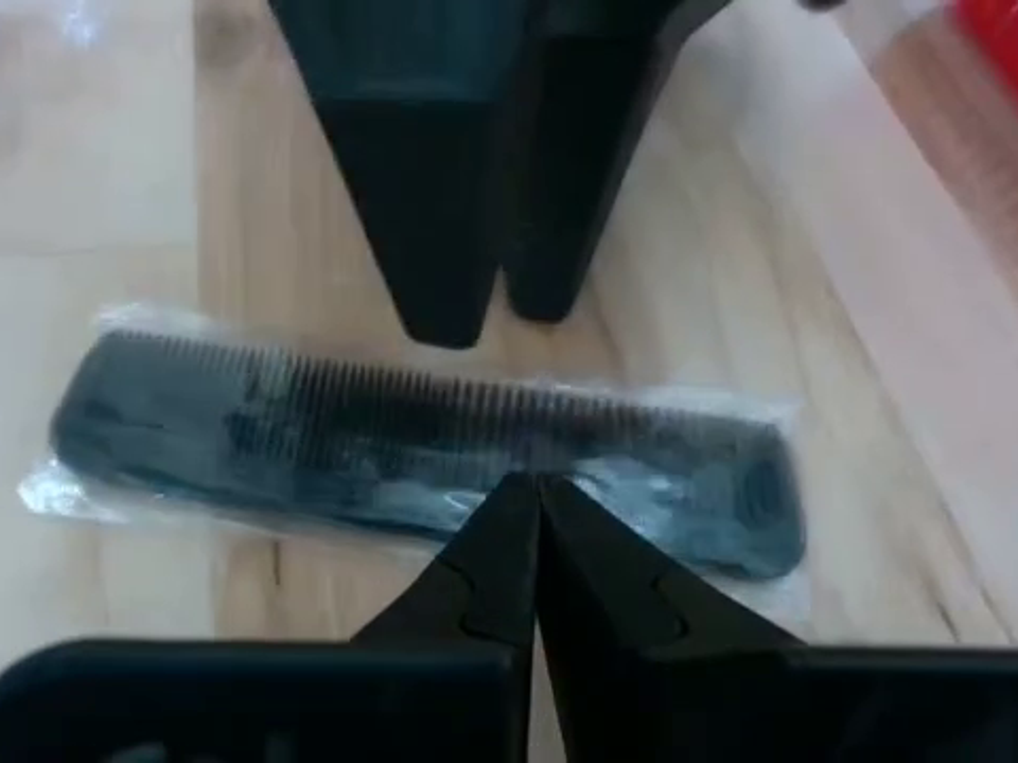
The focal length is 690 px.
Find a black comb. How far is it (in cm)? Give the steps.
Location: (244, 427)
Opposite edges: (63, 402), (798, 506)
Size in pixels = sqrt((798 - 63)^2 + (506 - 402)^2) = 742 px
Physical size: about 12.5 cm
Depth = focal length * physical size / size in pixels = 690 * 12.5 / 742 = 11.6 cm
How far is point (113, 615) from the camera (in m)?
0.10
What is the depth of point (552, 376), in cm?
12.6
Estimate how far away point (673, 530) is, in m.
0.12
